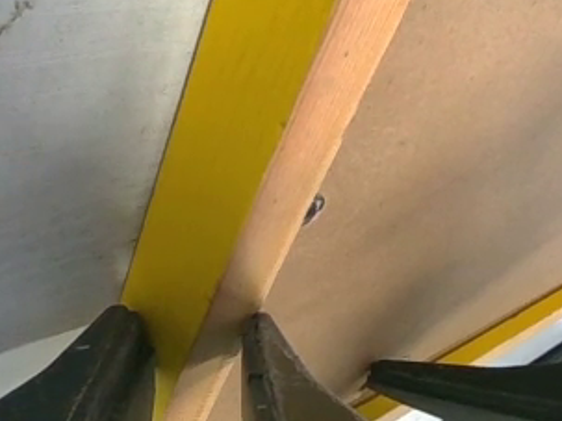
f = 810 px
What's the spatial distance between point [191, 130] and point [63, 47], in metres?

~0.029 metres.

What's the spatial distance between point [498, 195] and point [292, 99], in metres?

~0.131 metres.

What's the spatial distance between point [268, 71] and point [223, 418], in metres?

~0.115 metres.

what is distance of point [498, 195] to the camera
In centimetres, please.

~23.0 centimetres.

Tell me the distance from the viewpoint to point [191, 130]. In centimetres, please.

~12.4 centimetres.

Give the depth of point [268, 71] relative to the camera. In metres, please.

~0.113 metres.

